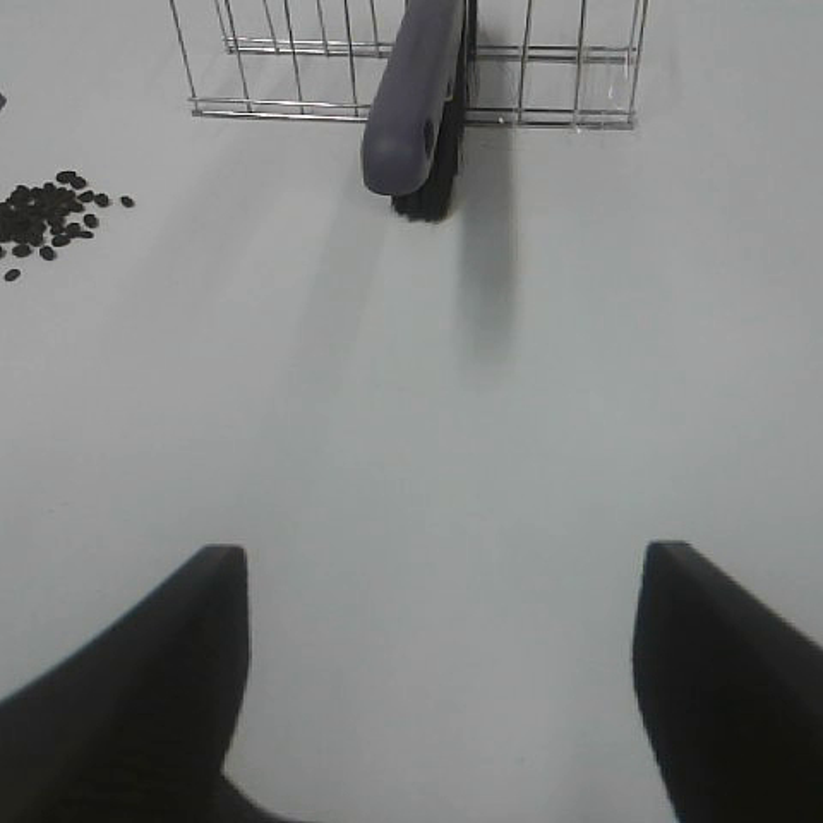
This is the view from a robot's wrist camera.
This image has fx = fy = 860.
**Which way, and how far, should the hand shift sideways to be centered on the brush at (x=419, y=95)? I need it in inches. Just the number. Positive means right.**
-0.1

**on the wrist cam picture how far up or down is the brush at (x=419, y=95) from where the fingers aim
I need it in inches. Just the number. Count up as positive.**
2.2

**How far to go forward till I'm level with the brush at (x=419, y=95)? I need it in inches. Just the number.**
11.1

